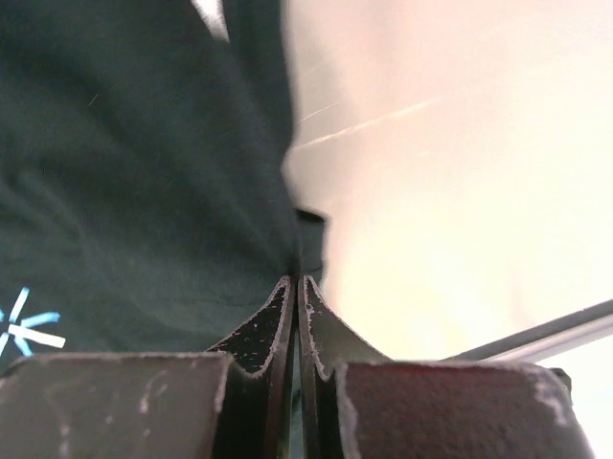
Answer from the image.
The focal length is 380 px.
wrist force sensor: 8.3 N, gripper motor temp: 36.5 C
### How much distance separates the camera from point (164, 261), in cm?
About 18.5 cm.

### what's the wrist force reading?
The wrist force sensor reads 8.3 N.

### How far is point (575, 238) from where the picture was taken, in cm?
About 24.1 cm.

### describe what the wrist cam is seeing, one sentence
A dark cloth with a light blue and white starburst mark lies on a pale, shiny surface, with the black gripper's fingertips at the bottom of the frame.

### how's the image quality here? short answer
The image is soft and a bit blurry, with bright glare on the right side.

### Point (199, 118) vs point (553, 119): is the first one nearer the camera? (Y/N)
Y.

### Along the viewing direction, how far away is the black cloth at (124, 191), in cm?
About 17.3 cm.

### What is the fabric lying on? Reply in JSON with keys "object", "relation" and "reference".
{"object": "dark cloth", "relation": "on", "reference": "pale surface"}

